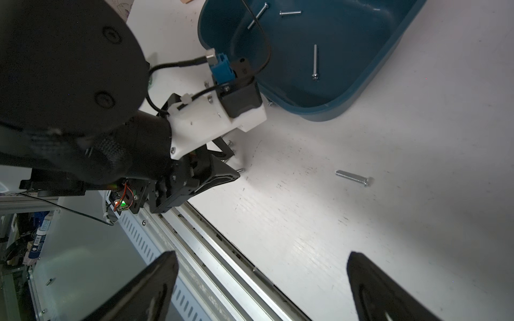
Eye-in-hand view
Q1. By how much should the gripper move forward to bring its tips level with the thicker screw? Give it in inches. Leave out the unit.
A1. 4.2

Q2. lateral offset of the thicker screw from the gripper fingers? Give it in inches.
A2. 4.1 right

